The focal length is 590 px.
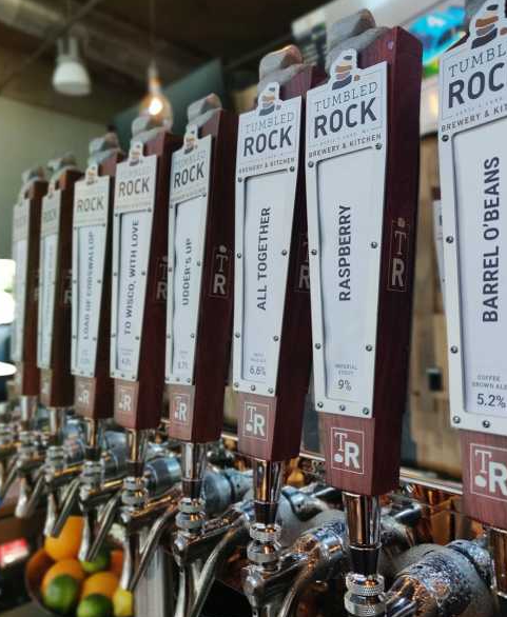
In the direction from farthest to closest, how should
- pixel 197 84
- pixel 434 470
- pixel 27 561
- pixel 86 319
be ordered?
pixel 197 84, pixel 434 470, pixel 27 561, pixel 86 319

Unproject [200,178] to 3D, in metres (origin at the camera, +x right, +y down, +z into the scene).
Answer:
(-0.06, -0.15, 0.69)

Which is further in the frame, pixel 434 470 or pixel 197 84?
pixel 197 84

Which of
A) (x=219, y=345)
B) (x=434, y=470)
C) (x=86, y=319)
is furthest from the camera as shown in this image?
(x=434, y=470)

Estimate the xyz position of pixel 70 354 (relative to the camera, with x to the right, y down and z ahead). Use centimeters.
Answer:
(-31, 8, 99)

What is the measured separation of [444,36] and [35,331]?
58.9 inches

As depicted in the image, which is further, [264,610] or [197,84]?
[197,84]

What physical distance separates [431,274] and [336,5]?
0.98 metres

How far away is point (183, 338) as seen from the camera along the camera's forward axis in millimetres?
697

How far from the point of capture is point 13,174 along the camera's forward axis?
4098 mm

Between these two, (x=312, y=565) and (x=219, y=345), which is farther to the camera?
(x=219, y=345)

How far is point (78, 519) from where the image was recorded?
3.71 feet

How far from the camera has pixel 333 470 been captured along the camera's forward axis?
527mm

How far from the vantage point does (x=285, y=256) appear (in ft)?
1.93

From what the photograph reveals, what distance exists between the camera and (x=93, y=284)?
0.86 meters

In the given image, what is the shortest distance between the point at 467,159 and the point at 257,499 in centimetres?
39

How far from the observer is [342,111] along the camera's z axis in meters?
0.54

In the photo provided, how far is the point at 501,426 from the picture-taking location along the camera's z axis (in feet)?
1.43

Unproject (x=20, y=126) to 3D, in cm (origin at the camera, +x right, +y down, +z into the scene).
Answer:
(-166, -129, 418)

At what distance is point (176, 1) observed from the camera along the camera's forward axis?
375 cm

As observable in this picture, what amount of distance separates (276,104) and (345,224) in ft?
0.55

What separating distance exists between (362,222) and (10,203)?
3.98 m

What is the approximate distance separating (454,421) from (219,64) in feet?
8.13
